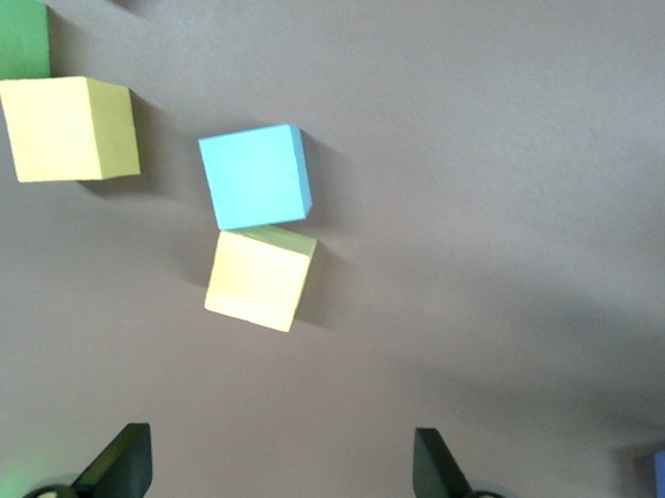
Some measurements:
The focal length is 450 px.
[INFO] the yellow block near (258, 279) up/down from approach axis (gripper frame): up by 2.0 in
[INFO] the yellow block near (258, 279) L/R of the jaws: left
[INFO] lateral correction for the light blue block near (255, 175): left
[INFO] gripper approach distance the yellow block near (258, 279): 5.9 in
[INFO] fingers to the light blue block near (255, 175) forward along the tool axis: 5.2 in
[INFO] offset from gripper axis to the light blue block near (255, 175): left by 1.0 in, up by 4.7 in
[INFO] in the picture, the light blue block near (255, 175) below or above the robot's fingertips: above
